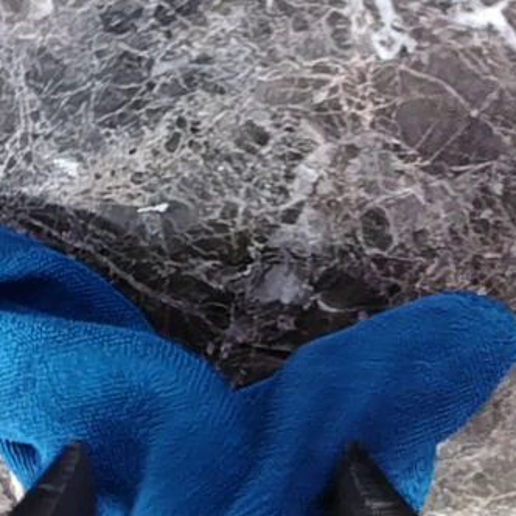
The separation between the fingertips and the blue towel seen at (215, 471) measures 0.2 in.
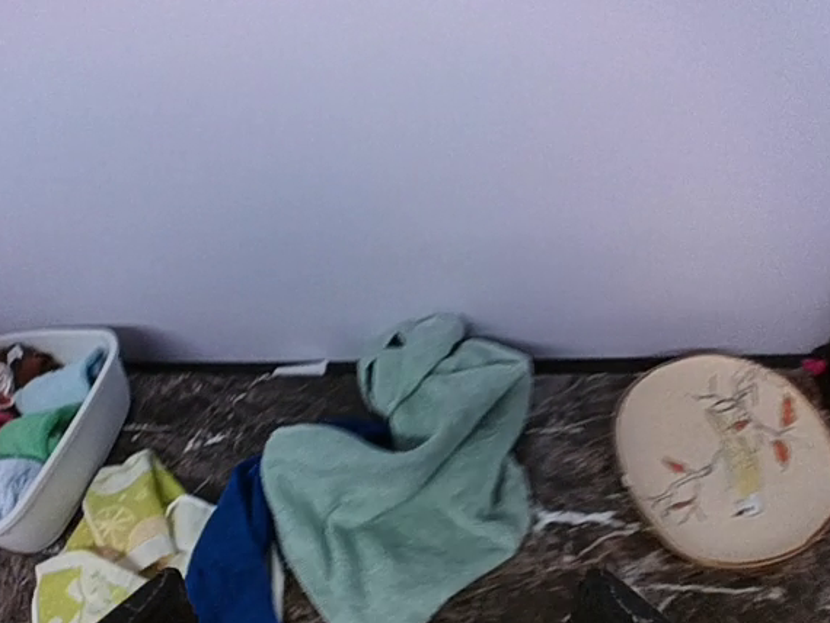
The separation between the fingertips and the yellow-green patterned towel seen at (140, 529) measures 14.0 in.
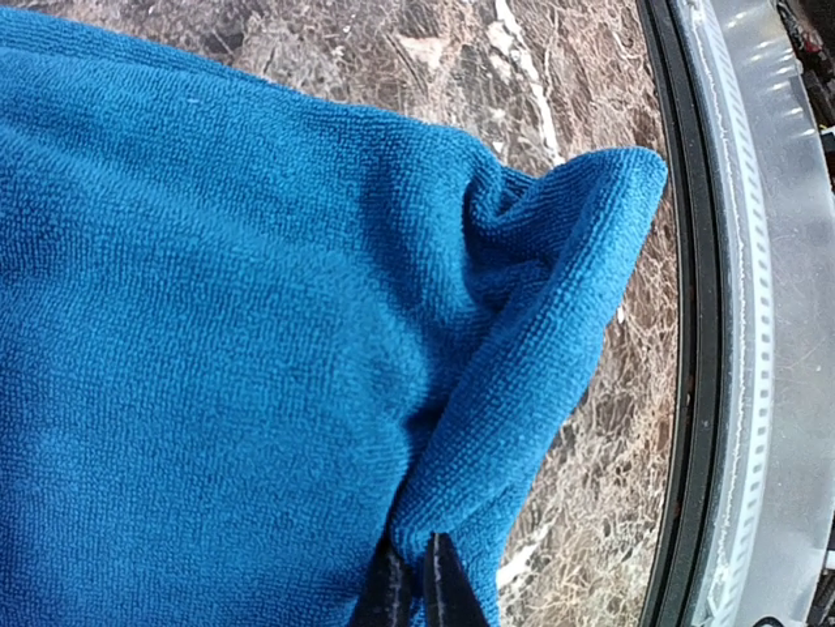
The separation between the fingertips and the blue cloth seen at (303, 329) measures 2.2 in.
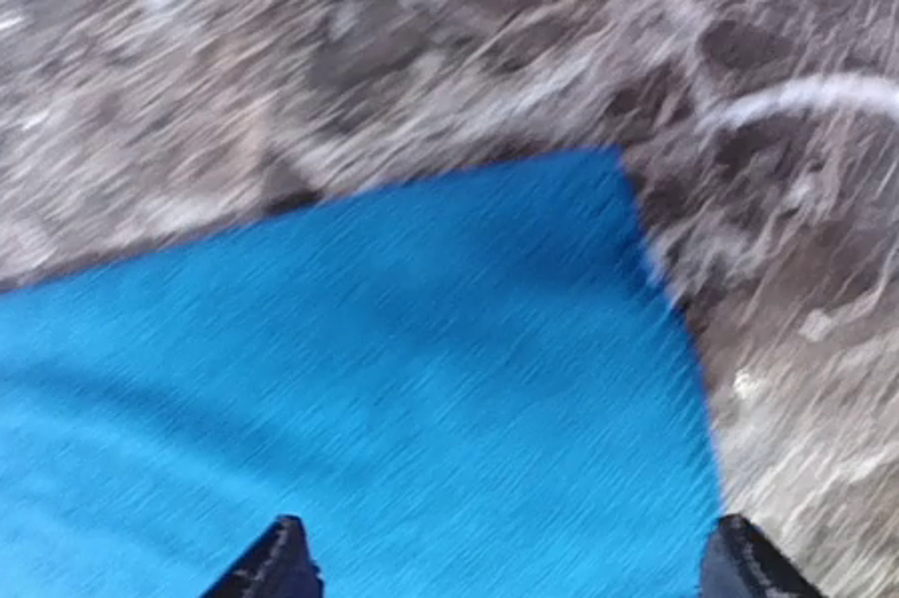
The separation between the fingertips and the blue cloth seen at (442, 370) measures 2.1 in.
